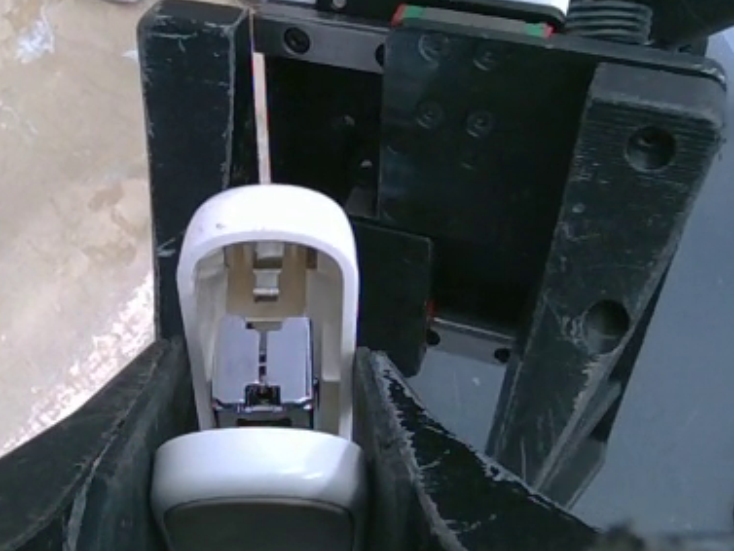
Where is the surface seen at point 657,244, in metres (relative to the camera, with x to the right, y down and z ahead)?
(0.048, -0.005, 0.142)

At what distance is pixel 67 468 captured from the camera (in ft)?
0.288

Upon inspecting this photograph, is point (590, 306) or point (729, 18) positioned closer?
point (590, 306)

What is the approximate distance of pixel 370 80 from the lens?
165mm

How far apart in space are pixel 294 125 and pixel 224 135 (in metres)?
0.018

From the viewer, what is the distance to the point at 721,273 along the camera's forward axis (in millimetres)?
715

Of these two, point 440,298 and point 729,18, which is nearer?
point 440,298

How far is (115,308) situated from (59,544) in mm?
317

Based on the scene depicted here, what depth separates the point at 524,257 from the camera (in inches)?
6.65

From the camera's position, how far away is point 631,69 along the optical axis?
5.55 inches

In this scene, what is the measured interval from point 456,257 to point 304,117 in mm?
43

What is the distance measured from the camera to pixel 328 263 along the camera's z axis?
0.138m

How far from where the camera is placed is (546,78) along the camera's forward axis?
14.7 centimetres

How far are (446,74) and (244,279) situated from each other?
0.173 feet

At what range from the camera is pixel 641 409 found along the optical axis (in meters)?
0.613

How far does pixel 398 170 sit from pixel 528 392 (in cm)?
4.9

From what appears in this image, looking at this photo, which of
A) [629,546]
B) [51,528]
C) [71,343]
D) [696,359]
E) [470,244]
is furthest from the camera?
[696,359]

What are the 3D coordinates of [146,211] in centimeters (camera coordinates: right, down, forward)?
(-10.4, -3.1, 38.9)

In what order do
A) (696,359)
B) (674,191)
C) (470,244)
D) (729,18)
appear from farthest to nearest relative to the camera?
(696,359) → (729,18) → (470,244) → (674,191)

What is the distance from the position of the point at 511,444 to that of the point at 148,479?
0.252 feet

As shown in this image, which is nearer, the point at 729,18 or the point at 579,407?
the point at 579,407

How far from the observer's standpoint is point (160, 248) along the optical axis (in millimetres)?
172

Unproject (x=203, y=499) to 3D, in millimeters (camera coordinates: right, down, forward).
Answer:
(-20, 27, 103)
